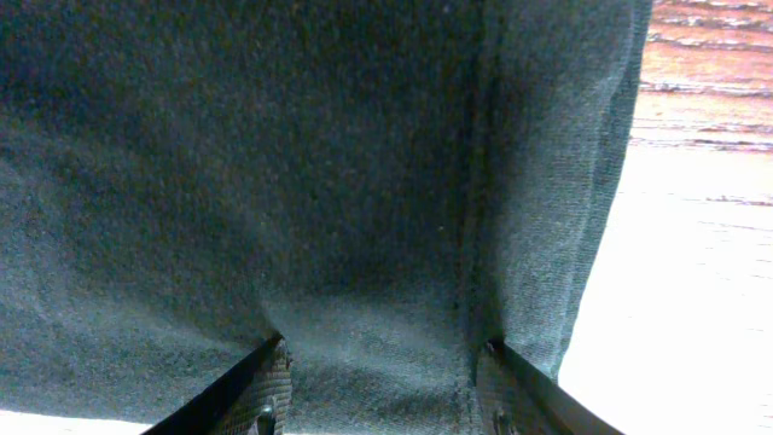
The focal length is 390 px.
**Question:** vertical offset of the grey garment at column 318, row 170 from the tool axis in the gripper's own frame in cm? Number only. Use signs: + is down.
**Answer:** -4.8

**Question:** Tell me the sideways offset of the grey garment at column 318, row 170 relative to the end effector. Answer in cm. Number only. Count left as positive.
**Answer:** +1.2

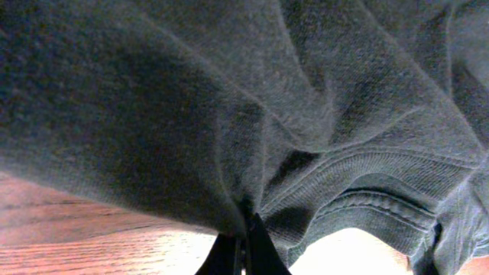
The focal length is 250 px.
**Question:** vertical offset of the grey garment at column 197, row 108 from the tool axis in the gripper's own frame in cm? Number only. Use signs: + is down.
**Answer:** -4.6

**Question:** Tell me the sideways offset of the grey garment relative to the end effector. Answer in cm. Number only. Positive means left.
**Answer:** +1.5

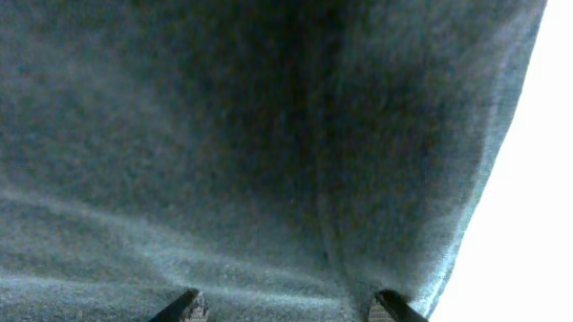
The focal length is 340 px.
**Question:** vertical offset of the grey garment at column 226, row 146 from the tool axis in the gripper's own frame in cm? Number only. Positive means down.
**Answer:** -4.4

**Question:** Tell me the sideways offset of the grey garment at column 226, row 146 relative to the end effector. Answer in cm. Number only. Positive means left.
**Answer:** +1.5

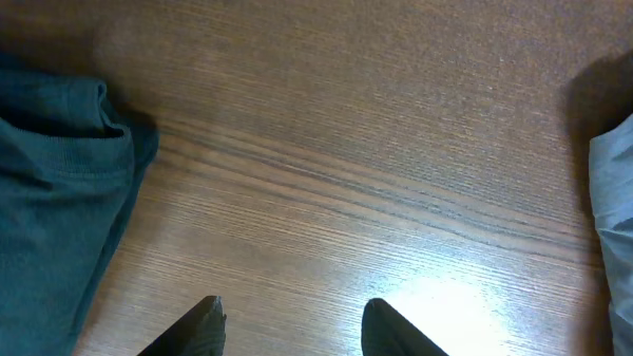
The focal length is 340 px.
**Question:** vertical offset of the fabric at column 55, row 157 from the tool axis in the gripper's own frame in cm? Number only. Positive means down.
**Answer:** -0.2

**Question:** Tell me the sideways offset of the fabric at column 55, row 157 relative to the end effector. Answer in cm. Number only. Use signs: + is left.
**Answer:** +14.6

